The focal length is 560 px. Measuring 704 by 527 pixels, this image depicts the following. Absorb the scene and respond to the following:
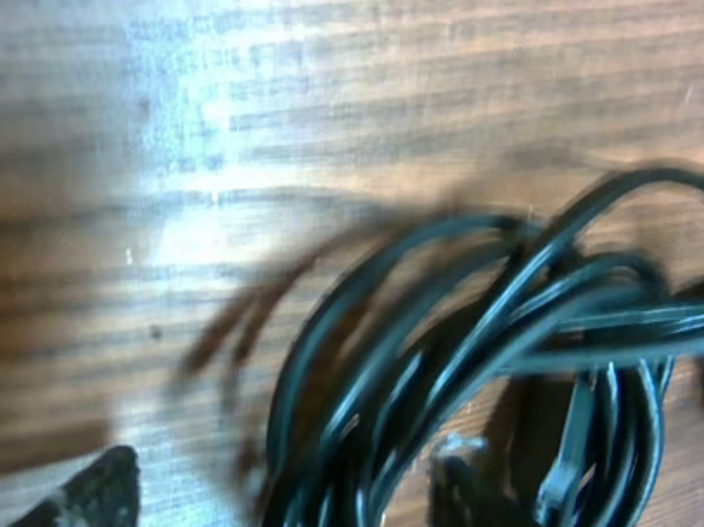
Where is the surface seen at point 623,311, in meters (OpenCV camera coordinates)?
(0.059, 0.011, 0.128)

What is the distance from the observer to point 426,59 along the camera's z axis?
121 millimetres

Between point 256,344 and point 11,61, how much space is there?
0.066 metres

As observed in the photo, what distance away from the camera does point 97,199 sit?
9.4cm

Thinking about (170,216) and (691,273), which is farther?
(691,273)

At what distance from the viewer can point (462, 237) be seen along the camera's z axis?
0.133 metres

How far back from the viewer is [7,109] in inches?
3.35

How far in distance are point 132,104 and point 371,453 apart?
7.7 centimetres

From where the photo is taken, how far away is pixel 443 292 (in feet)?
0.411

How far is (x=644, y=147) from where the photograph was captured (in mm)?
158

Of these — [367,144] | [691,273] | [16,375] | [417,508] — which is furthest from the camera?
[691,273]

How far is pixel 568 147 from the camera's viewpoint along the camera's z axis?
14.5 centimetres

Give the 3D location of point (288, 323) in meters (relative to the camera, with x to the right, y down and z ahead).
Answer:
(-0.013, 0.012, 0.115)

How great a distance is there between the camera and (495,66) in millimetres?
130

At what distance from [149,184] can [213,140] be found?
1.4cm

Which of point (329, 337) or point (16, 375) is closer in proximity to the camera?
point (16, 375)

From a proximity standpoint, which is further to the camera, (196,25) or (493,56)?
(493,56)

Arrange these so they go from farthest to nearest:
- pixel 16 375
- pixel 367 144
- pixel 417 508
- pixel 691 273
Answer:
pixel 691 273 → pixel 417 508 → pixel 367 144 → pixel 16 375

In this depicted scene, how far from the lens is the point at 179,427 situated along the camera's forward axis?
0.350ft

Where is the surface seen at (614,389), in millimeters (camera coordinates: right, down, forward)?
(65, 31, 145)

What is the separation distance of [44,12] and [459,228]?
0.092 meters

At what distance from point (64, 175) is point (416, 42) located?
2.93 inches

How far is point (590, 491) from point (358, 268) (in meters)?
0.086
